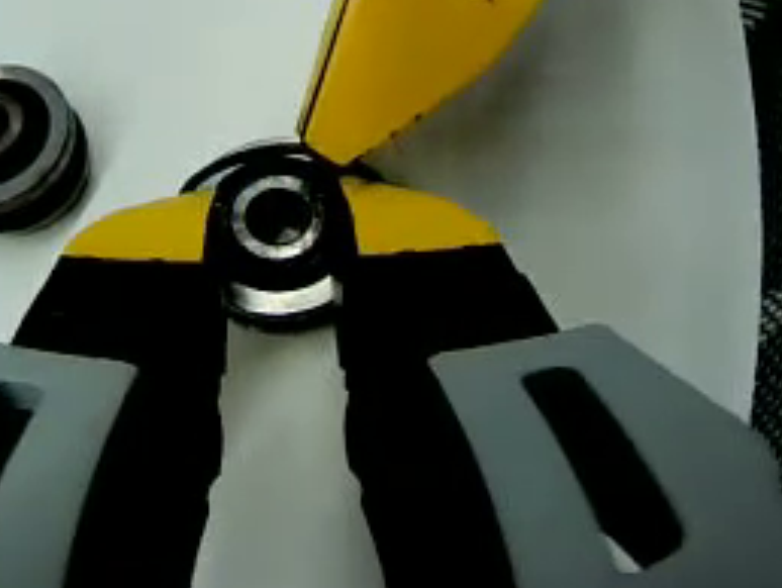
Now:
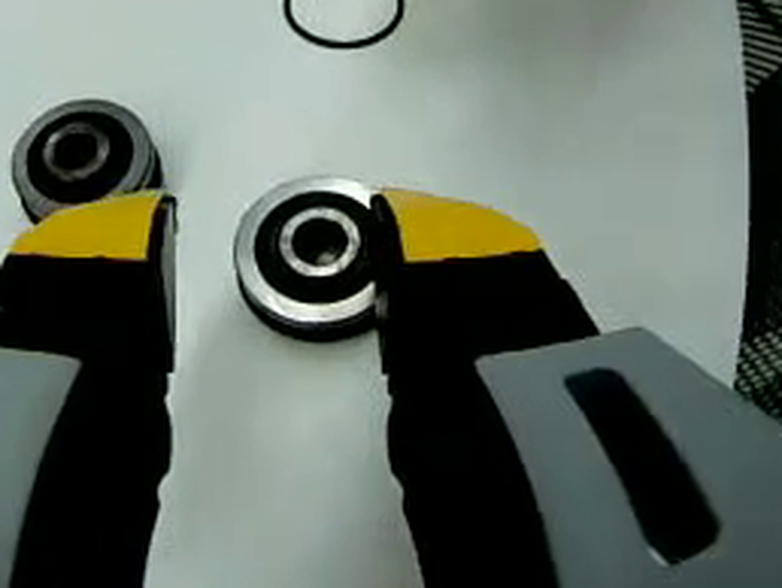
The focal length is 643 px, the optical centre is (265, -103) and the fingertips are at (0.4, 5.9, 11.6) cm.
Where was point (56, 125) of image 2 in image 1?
out of view
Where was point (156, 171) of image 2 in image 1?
[78, 146]
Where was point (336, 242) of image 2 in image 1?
[294, 229]
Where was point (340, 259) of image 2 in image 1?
[298, 248]
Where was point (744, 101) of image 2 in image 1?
[745, 62]
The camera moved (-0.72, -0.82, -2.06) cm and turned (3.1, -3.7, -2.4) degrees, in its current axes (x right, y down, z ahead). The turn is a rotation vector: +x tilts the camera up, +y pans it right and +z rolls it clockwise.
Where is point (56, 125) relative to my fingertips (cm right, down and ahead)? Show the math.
Match in image 1: out of view, so can't triangulate
Depth: about 17.1 cm
Right of the camera: about -6.1 cm
Down from the camera: about 6.6 cm
Offset = (right, down, depth) - fingertips = (-6.1, 6.6, 17.1) - (0.4, 5.9, 11.6) = (-6.5, 0.7, 5.5) cm
Would the fingertips close on that exact spot? no
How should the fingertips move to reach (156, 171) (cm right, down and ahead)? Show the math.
Match in image 1: (78, 146)
Lens distortion: too large to triangulate
Depth: about 16.7 cm
Right of the camera: about -3.1 cm
Down from the camera: about 7.7 cm
Offset = (right, down, depth) - fingertips = (-3.1, 7.7, 16.7) - (0.4, 5.9, 11.6) = (-3.5, 1.8, 5.1) cm
Would the fingertips close on that exact spot? no
